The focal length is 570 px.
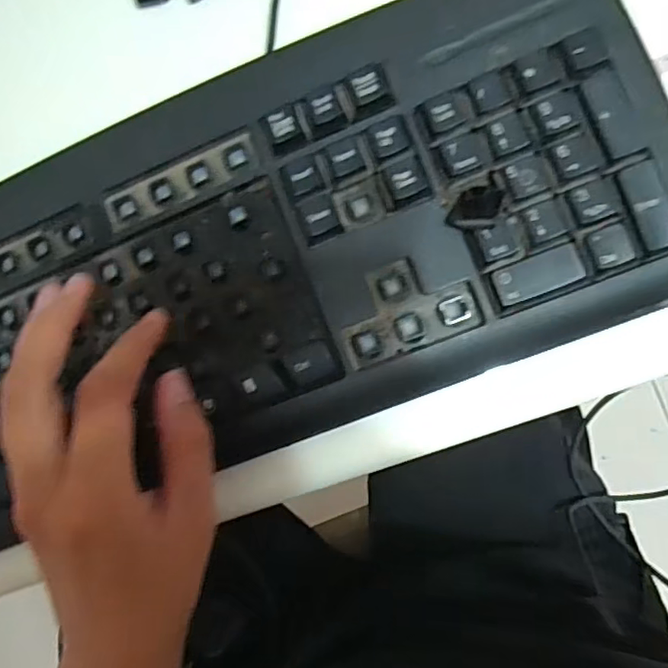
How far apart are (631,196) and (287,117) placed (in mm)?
140

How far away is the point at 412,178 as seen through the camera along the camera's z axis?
24.0cm

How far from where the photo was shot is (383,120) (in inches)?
9.68

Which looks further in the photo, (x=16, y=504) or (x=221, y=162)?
(x=221, y=162)

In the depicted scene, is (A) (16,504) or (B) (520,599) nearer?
(A) (16,504)

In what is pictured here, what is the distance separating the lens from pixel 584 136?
23.8 cm

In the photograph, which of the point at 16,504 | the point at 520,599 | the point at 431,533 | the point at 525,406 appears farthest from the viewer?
the point at 431,533

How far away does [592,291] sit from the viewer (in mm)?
240

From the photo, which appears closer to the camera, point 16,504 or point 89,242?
point 16,504

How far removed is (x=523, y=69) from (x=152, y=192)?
16.5 centimetres

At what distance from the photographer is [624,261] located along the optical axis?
0.236m

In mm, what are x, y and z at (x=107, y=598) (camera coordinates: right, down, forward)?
(-81, 95, 193)

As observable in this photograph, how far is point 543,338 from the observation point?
0.815ft

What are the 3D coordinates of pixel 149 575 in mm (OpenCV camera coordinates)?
(-68, 88, 199)

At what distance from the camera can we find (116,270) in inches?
10.19

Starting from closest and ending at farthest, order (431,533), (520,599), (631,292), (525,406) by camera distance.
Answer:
(631,292) < (525,406) < (520,599) < (431,533)

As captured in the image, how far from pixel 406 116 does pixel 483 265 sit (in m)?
0.070

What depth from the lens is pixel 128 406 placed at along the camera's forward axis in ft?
0.641

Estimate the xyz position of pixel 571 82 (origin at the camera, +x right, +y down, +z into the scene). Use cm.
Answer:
(9.1, -9.8, 23.8)

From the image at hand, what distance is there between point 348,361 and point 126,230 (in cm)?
12.0

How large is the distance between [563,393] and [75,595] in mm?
225

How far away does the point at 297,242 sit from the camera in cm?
25.0

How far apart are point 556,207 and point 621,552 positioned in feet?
1.163
